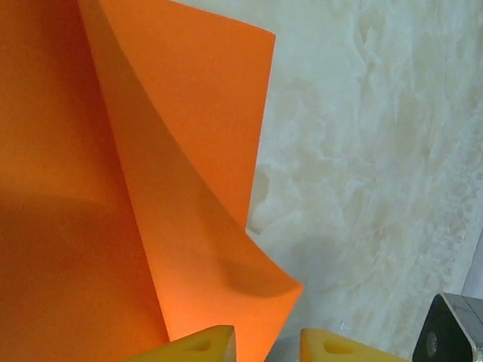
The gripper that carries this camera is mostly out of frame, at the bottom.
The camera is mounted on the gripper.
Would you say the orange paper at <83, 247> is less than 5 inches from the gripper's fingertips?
yes
